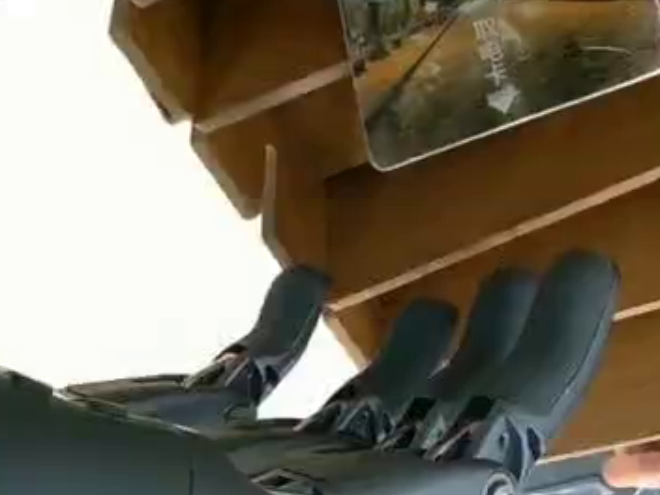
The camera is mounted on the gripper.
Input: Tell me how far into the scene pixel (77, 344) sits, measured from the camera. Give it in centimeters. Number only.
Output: 45.5
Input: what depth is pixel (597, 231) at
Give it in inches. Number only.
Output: 7.4
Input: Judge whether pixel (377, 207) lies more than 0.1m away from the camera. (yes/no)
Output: Yes
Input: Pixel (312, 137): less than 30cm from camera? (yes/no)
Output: Yes
